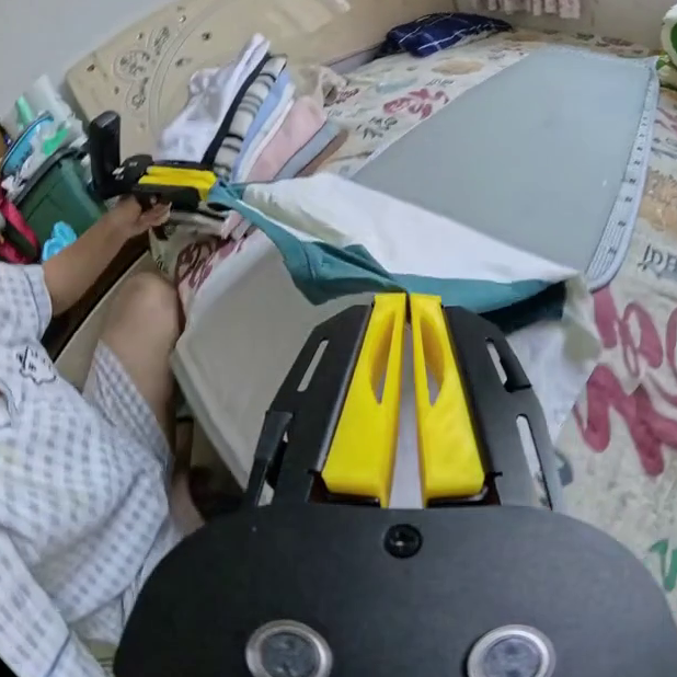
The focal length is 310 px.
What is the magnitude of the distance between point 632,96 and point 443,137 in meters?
0.65

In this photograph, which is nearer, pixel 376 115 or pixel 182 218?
pixel 182 218

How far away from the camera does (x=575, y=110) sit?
0.47 meters

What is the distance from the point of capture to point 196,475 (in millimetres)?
735

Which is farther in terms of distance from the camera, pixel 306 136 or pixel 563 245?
pixel 306 136

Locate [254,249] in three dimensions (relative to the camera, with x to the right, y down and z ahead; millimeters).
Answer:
(-183, -183, 632)

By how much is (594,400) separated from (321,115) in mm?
856

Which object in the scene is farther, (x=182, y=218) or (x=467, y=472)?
(x=182, y=218)

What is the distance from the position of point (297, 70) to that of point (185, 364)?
122.8cm

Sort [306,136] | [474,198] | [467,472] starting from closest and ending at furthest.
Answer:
[467,472] → [474,198] → [306,136]

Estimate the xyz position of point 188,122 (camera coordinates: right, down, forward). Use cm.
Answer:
(-33.5, -42.5, 51.1)

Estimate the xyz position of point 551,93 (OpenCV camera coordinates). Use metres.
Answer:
(0.562, -0.681, 0.535)

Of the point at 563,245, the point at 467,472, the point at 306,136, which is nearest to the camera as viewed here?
the point at 467,472

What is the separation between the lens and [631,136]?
1.220ft

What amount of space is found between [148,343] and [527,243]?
2.358ft

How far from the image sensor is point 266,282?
1.785 feet

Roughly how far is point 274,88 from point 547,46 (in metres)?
1.31

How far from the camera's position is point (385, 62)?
1.08 meters

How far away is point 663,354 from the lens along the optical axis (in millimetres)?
240

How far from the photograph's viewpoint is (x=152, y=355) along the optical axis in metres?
0.60

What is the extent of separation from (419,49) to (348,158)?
95.8 centimetres

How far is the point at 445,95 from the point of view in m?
0.71

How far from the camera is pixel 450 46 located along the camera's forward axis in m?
1.00
